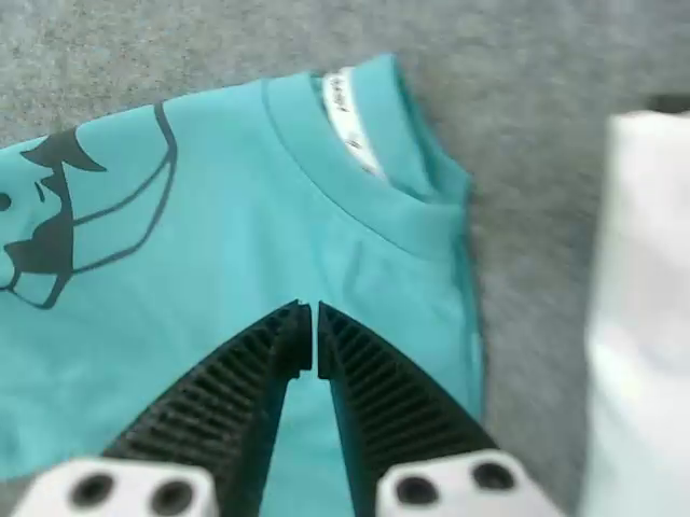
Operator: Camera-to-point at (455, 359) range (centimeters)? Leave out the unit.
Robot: 20.7
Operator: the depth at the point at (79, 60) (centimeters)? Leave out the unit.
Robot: 21.4
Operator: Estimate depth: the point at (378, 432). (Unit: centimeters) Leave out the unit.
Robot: 8.8
